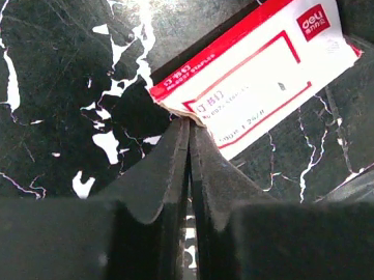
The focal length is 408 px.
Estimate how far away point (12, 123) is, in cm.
12.9
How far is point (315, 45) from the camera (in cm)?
14.0
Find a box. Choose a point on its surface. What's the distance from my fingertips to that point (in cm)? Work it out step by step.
Where the fingertips would meet: pixel (188, 130), depth ≈ 14.9 cm
Box: pixel (258, 73), depth ≈ 13.7 cm
Forward = object depth - fingertip depth = 13.7 - 14.9 = -1.2 cm
Right of the fingertips ≈ 2.4 cm
Down from the fingertips ≈ -2.1 cm
Distance = √(forward² + right² + down²) = √((-1.2)² + 2.4² + (-2.1)²) = 3.4 cm
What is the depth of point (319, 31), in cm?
13.9
